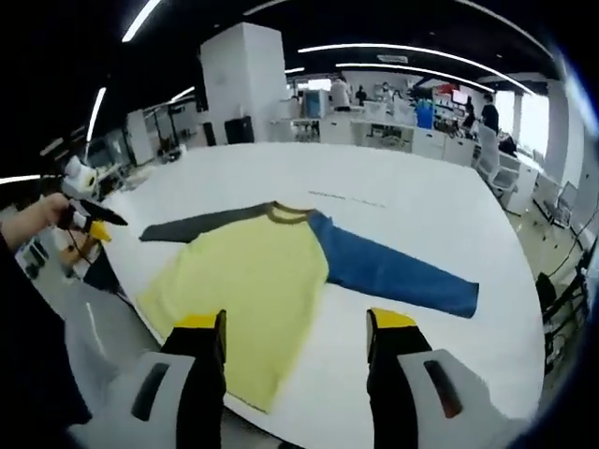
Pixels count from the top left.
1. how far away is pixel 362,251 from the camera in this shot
Looks like 39.0 cm.
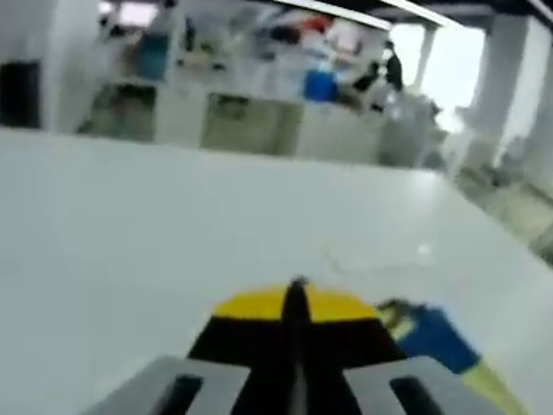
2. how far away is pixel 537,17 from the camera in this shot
Looks like 250.3 cm.
